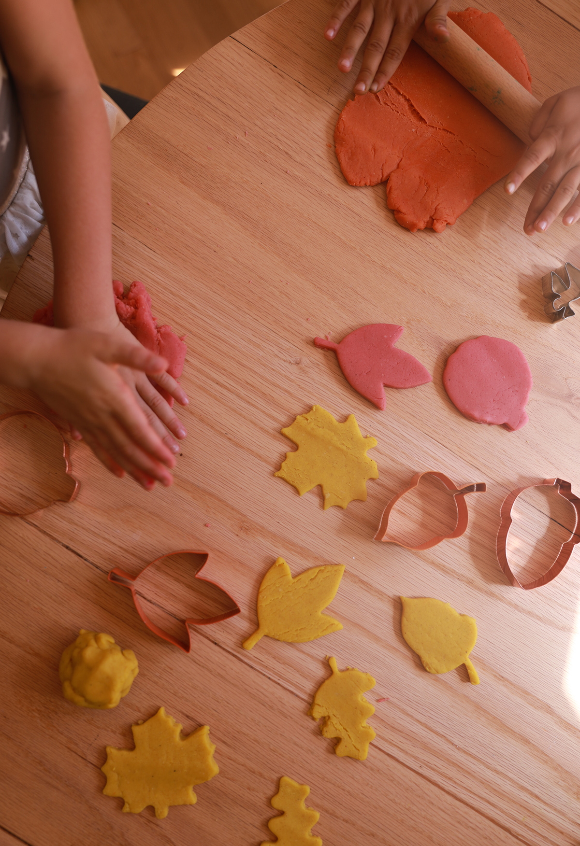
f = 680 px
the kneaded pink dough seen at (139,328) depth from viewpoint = 0.482 m.
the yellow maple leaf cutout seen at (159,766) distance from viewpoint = 0.464 m.
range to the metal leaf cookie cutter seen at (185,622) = 0.477 m.
